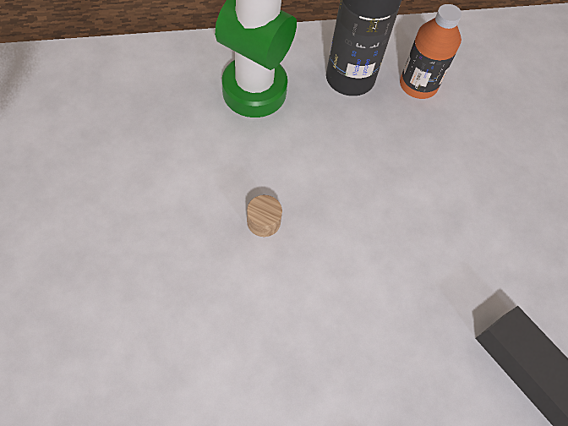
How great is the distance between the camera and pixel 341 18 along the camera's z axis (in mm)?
713

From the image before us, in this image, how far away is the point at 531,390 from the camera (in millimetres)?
620

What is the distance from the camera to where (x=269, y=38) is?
655 millimetres

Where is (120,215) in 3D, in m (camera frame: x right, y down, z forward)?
(-0.215, 0.004, 0.702)

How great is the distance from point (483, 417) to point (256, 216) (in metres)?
0.35

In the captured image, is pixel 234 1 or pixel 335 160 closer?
pixel 234 1

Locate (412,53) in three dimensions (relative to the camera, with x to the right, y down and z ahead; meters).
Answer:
(0.180, -0.224, 0.770)

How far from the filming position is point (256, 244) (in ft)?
2.29

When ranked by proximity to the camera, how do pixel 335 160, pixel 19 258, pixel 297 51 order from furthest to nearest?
1. pixel 297 51
2. pixel 335 160
3. pixel 19 258

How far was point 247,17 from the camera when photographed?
64.9 centimetres

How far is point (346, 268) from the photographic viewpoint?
690 mm

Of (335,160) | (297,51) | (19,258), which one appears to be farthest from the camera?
(297,51)

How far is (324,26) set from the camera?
877 mm

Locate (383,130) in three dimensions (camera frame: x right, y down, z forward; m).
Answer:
(0.143, -0.119, 0.791)

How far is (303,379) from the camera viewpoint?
0.62 metres

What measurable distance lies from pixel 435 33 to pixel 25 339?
0.64 meters

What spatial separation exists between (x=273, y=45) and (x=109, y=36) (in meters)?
0.32

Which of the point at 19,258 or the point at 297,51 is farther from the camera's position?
the point at 297,51

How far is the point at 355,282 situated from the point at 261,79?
30.1 cm

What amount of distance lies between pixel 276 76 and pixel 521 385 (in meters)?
0.50

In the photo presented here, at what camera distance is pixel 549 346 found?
621 millimetres

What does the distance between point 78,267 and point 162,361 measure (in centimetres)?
16.2
